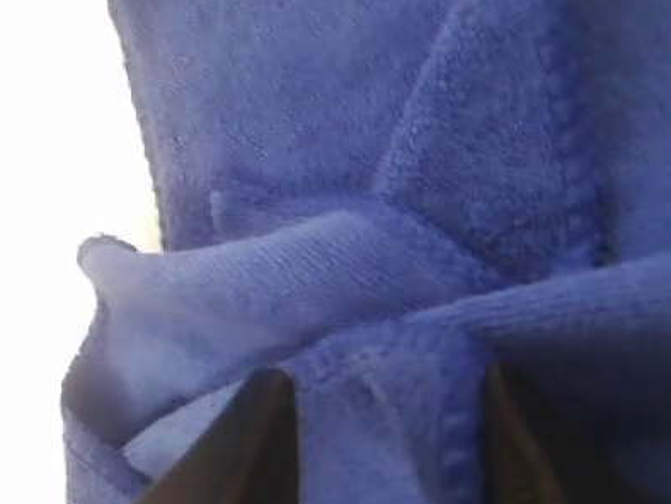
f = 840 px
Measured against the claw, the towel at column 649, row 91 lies right.
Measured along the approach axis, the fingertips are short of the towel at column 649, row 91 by 0.016 m.
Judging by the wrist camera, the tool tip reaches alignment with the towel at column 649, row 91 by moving up.
